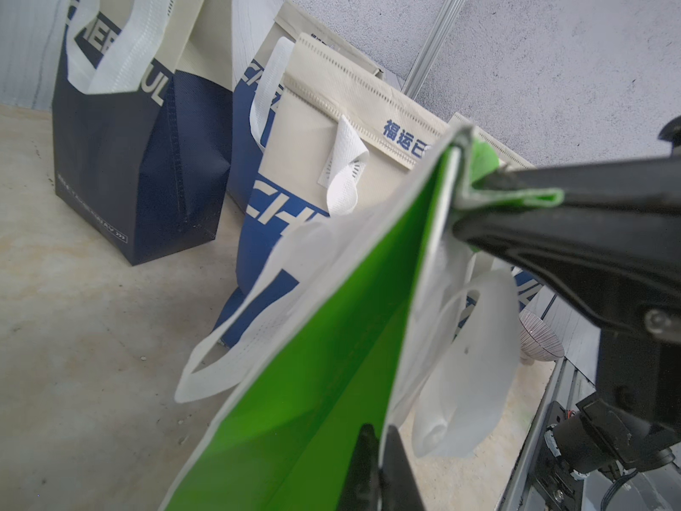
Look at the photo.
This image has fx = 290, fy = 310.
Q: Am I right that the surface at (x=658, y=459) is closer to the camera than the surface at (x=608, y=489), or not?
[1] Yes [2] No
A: 1
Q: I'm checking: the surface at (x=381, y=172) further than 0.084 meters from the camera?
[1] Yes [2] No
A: 1
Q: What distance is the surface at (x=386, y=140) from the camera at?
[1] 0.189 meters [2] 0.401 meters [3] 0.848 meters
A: 1
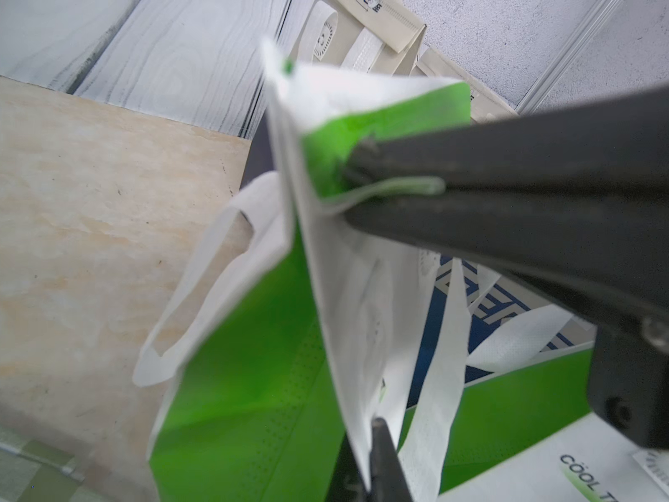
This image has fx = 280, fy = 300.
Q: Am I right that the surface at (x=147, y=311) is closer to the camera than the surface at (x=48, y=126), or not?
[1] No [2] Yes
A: 2
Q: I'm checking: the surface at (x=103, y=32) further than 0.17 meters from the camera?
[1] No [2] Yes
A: 2
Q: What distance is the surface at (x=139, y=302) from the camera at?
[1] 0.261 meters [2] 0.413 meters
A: 1
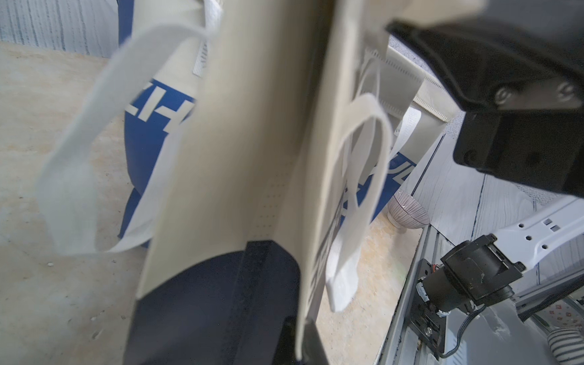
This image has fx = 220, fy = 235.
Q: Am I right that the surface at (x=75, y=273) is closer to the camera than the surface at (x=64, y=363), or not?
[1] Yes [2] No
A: 2
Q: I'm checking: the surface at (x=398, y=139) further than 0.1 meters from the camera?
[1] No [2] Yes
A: 2
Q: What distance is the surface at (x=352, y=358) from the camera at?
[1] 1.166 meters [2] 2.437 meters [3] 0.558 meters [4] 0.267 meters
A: 4
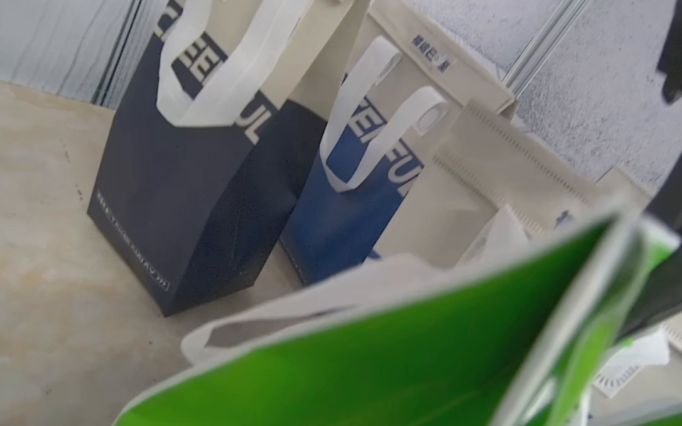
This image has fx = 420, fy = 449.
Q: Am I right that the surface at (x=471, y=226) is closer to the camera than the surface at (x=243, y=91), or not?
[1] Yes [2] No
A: 1
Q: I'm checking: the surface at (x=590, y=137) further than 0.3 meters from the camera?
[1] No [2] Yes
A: 2
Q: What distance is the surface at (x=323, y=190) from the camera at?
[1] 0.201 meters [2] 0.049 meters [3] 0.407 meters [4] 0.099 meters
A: 3
